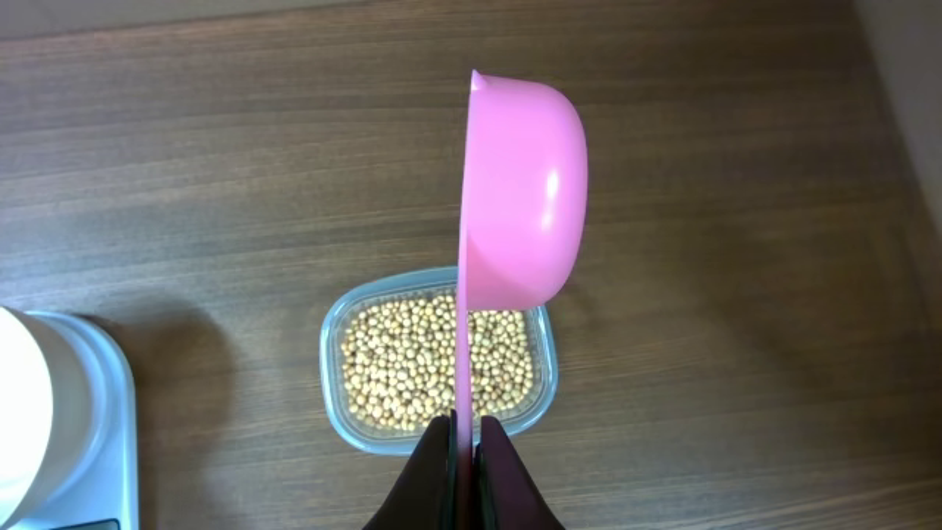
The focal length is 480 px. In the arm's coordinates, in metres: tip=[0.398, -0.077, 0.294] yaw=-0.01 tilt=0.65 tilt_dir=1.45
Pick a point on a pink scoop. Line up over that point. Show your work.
Pink scoop: at (523, 192)
Going straight down, the gripper lands at: (438, 390)
Offset right in the picture ~ 0.013 m
Offset up in the picture ~ 0.053 m
Picture right, in the arm's axes = (cos(yaw), sin(yaw)) = (cos(-0.01), sin(-0.01)) = (1.000, -0.010)
Picture up, in the arm's axes = (-sin(yaw), cos(yaw)) = (0.010, 1.000)
Move = offset right * picture right + offset up * picture up = 0.013 * (1.000, -0.010) + 0.053 * (0.010, 1.000) = (0.014, 0.053) m
Target = tip + move = (0.398, -0.077) + (0.014, 0.053) = (0.412, -0.024) m
Length of the move = sqrt(0.014**2 + 0.053**2) = 0.055 m
Lined up already (within 0.02 m)? 0.055 >= 0.02, so no
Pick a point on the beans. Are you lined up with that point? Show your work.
Beans: at (433, 361)
Going straight down, the gripper lands at: (438, 390)
Offset right in the picture ~ -0.004 m
Offset up in the picture ~ 0.020 m
Picture right, in the arm's axes = (cos(yaw), sin(yaw)) = (cos(-0.01), sin(-0.01)) = (1.000, -0.010)
Picture up, in the arm's axes = (-sin(yaw), cos(yaw)) = (0.010, 1.000)
Move = offset right * picture right + offset up * picture up = -0.004 * (1.000, -0.010) + 0.020 * (0.010, 1.000) = (-0.004, 0.020) m
Target = tip + move = (0.398, -0.077) + (-0.004, 0.020) = (0.394, -0.057) m
Length of the move = sqrt((-0.004)**2 + 0.020**2) = 0.02040 m
Lined up (within 0.02 m)? 0.02040 >= 0.02, so no
